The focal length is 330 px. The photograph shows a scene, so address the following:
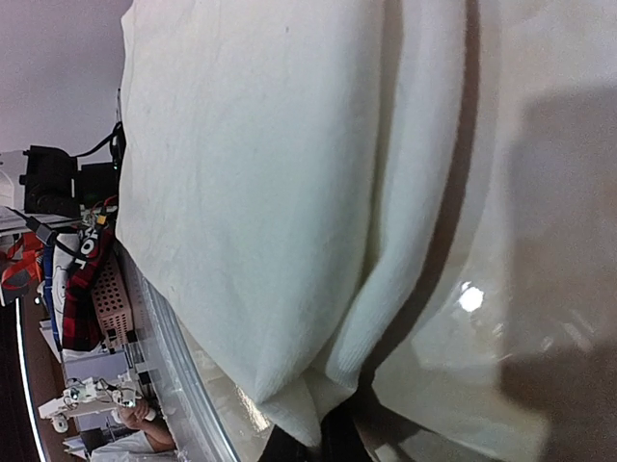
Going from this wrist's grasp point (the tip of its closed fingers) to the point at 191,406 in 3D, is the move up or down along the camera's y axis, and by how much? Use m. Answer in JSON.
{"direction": "down", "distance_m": 0.124}

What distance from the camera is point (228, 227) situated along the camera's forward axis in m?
0.120

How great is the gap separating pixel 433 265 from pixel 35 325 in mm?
5056

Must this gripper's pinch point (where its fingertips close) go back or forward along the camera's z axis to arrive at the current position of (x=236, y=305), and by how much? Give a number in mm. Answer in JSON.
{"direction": "forward", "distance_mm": 28}

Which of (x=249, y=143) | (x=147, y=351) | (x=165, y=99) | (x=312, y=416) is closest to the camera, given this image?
(x=312, y=416)

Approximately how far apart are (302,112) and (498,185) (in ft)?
0.162

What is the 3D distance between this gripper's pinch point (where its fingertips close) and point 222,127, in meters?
0.102

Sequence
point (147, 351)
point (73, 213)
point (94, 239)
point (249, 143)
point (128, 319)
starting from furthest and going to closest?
point (128, 319)
point (94, 239)
point (147, 351)
point (73, 213)
point (249, 143)

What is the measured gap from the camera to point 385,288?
0.219 feet

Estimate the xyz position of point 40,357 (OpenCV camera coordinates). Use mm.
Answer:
(-3636, 1720, 3158)

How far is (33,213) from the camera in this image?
0.315 metres

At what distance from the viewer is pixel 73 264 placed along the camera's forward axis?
22.18 inches

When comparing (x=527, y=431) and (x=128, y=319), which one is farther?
(x=128, y=319)

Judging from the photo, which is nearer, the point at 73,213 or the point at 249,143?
the point at 249,143

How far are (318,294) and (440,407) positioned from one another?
40mm

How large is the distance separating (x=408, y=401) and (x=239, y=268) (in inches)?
2.89

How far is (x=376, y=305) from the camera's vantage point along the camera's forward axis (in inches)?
2.70

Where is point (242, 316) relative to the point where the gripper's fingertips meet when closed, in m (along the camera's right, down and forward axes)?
(-0.026, -0.021, 0.025)

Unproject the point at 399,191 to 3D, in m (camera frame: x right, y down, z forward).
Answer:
(0.017, -0.008, 0.062)

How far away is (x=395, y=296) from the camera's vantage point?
0.218 feet

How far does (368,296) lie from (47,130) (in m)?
0.676

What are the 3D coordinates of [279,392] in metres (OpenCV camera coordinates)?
(-0.008, 0.042, 0.079)

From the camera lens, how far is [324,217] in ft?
0.238

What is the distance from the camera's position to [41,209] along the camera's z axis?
0.320 m

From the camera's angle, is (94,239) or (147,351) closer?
(147,351)

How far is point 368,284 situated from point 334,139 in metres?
0.032

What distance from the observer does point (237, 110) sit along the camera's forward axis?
10.9 cm
